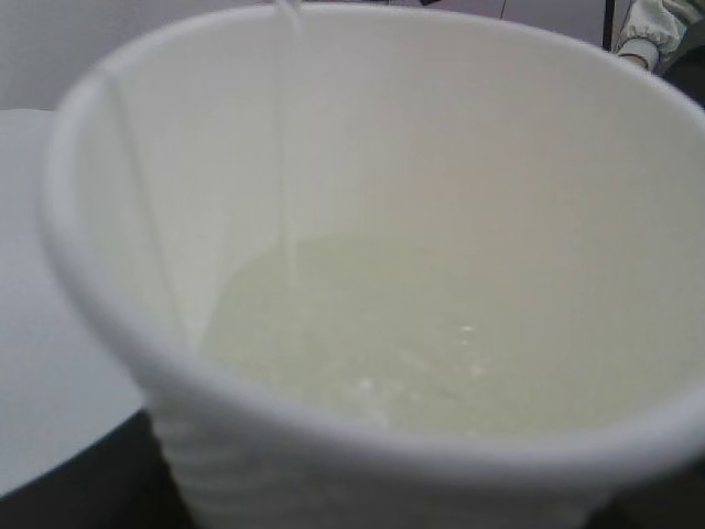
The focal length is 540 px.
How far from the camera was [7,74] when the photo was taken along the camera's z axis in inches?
22.50

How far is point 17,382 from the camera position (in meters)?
0.31

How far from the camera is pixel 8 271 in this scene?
15.12 inches

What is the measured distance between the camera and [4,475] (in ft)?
0.87

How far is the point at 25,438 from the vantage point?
0.923 feet

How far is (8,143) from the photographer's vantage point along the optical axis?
532mm

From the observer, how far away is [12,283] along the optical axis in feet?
1.23

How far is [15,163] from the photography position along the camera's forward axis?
499 mm

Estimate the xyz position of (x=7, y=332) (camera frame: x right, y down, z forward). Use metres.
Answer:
(-0.214, 0.053, 0.339)

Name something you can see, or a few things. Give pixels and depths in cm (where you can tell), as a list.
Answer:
- pale pool (419, 332)
- light sleeve (652, 24): 97.8 cm

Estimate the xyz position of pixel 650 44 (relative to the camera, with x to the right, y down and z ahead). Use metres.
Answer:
(0.534, -0.362, 0.980)
